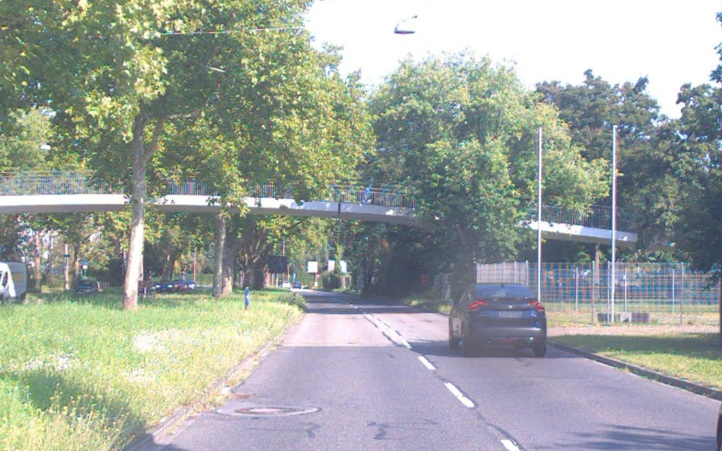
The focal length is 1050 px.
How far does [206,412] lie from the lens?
12.4 m

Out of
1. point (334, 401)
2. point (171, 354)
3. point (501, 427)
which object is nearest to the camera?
point (501, 427)

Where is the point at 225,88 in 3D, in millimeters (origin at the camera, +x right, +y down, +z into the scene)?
(-4083, -3928, 32102)

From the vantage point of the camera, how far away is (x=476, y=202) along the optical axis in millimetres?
50904

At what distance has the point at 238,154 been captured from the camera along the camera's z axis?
43.8 metres

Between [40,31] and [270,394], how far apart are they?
9536 millimetres

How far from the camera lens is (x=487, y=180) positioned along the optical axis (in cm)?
4910

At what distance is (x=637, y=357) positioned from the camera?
19361 millimetres

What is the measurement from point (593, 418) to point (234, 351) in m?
8.56

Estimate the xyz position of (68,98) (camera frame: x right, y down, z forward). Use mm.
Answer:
(-6745, -2771, 24481)

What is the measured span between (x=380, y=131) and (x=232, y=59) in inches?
850

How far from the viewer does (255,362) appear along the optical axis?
19552mm

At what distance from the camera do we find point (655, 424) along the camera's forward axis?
11.2 metres

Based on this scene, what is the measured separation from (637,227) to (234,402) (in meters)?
46.7

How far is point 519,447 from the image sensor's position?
9.65 meters

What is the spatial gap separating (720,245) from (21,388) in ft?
61.1

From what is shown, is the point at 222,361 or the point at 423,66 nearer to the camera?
the point at 222,361

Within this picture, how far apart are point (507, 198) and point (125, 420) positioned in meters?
41.8

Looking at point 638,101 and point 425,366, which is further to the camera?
point 638,101

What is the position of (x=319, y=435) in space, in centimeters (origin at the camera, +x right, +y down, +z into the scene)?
(-42, 201, 1047)

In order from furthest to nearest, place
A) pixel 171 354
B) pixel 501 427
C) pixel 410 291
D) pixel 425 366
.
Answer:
pixel 410 291 > pixel 425 366 > pixel 171 354 > pixel 501 427

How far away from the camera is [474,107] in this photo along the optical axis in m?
52.0

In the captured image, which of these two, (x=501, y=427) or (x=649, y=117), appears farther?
(x=649, y=117)
